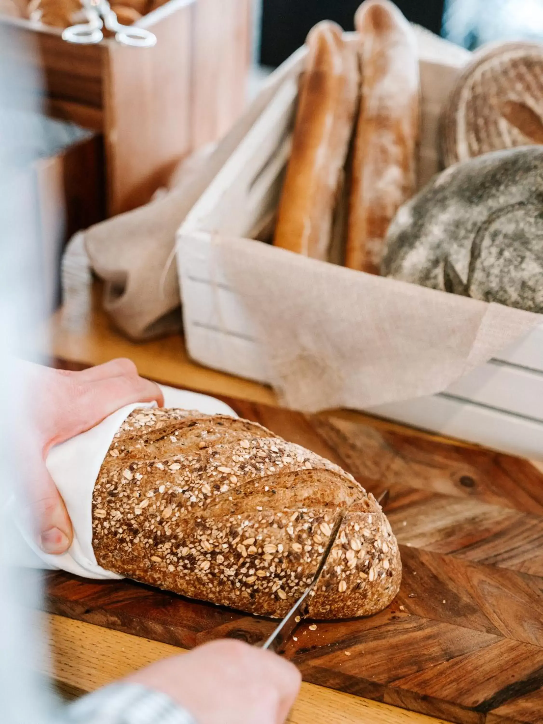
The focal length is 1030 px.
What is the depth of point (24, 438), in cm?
73.8
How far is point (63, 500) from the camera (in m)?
0.762
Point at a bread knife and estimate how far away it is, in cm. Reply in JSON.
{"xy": [304, 598], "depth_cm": 74.0}
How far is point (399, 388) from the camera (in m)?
0.933
